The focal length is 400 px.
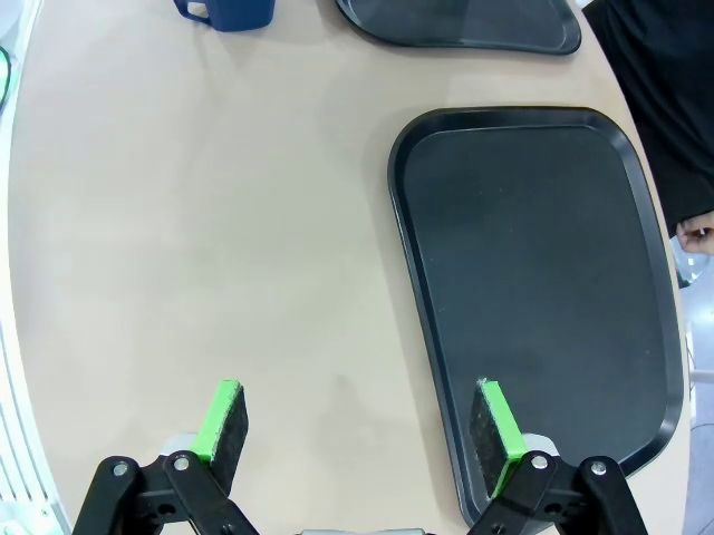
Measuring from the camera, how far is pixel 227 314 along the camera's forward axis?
0.25 meters

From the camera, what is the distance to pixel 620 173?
321 millimetres

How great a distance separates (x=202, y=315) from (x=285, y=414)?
8.5 centimetres

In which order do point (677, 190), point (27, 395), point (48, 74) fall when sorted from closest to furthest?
point (27, 395) → point (48, 74) → point (677, 190)

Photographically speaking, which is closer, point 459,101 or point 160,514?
point 160,514

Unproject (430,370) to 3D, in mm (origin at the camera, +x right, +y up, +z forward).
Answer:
(50, -65, 272)

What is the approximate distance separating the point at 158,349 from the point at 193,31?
0.25 metres

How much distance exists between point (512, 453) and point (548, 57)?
0.38m

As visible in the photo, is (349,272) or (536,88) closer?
(349,272)

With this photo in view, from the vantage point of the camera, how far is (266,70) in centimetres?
27.6

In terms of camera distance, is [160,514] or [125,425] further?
[125,425]

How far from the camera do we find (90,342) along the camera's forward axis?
0.768 ft

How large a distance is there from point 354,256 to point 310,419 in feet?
0.37

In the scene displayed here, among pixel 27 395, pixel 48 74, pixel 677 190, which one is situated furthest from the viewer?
pixel 677 190

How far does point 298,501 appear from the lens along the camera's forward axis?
24.6 centimetres

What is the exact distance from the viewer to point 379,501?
0.836ft

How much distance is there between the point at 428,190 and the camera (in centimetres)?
28.3

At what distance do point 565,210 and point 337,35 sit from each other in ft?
0.78

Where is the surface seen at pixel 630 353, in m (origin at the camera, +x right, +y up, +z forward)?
(0.247, -0.070, 0.301)

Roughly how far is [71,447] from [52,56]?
13.10 inches

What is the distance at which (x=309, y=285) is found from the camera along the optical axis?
10.41 inches

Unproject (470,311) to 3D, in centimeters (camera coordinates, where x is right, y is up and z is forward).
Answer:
(8.0, -2.5, 27.8)

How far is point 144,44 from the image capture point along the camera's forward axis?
262 millimetres
